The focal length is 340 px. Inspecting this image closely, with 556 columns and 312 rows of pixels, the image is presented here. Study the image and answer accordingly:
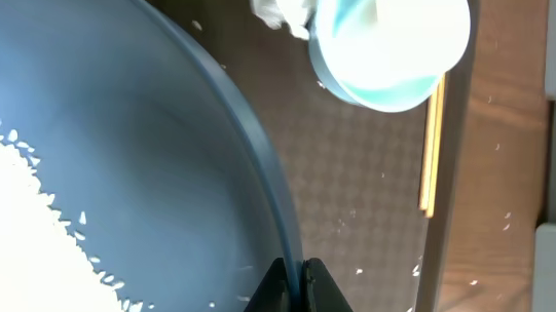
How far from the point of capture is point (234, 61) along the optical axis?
0.864 feet

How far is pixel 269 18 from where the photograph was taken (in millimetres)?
270

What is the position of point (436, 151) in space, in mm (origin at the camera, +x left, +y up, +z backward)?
(-158, 5, -326)

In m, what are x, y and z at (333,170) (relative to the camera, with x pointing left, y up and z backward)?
(-0.049, -0.013, -0.291)

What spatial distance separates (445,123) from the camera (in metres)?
0.332

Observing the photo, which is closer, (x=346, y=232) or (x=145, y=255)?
(x=145, y=255)

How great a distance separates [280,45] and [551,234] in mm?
367

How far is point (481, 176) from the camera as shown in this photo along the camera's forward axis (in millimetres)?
350

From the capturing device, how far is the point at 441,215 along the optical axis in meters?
0.330

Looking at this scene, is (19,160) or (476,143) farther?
(476,143)

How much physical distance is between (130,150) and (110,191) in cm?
2.0

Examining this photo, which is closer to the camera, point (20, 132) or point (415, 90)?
point (20, 132)

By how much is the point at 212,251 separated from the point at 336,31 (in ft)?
0.617

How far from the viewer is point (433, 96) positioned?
0.323 m

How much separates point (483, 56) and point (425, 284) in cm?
25.0

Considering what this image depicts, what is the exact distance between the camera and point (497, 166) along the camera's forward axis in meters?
0.359

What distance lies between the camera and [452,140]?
336 millimetres
